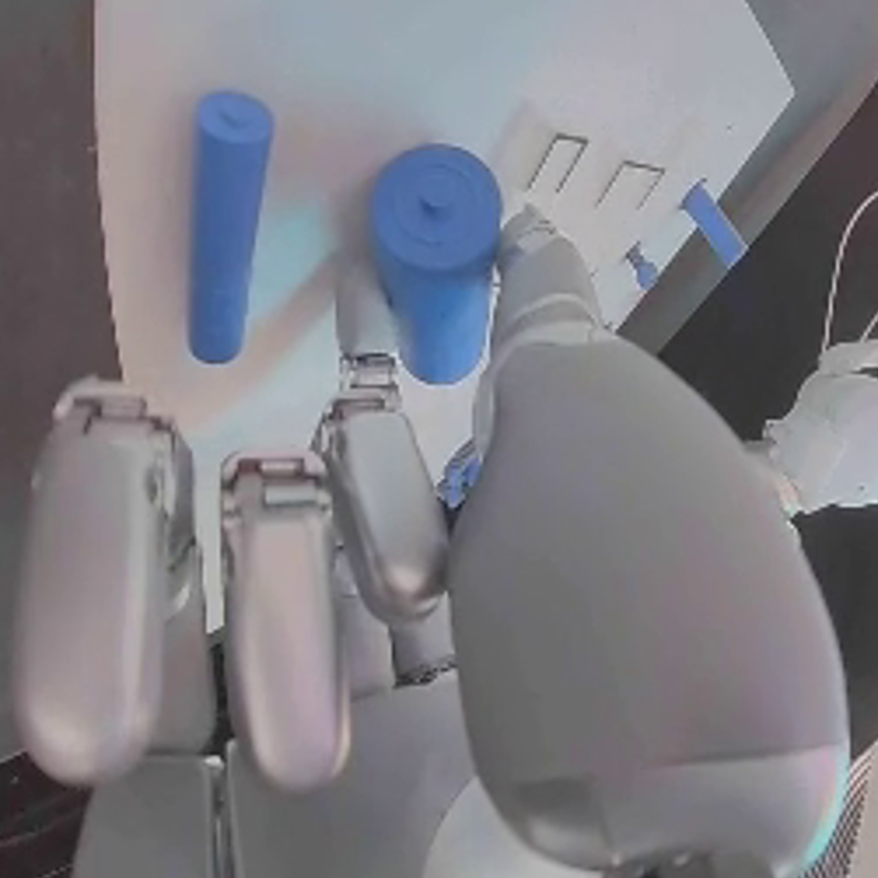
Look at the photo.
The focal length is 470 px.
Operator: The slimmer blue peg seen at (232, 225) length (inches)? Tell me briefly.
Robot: The real-world length of the slimmer blue peg seen at (232, 225) comes to approximately 1.9 inches.
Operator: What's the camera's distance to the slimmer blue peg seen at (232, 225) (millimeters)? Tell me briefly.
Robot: The distance from the camera to the slimmer blue peg seen at (232, 225) is 80 millimeters.
